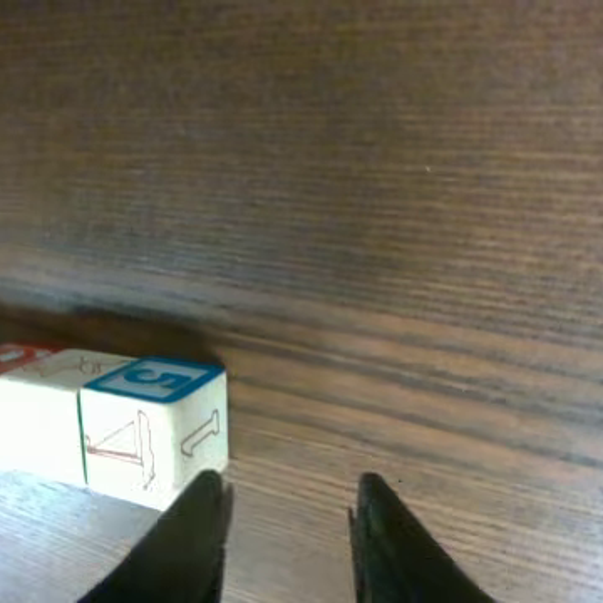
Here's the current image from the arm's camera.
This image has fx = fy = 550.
For a two-finger grasp, how wide is the block seen at <151, 404>, in inches? Leave out the unit. Answer: 1.5
Depth to the block seen at <151, 404>, please. Give it in inches. Leave out the unit. Answer: 5.3
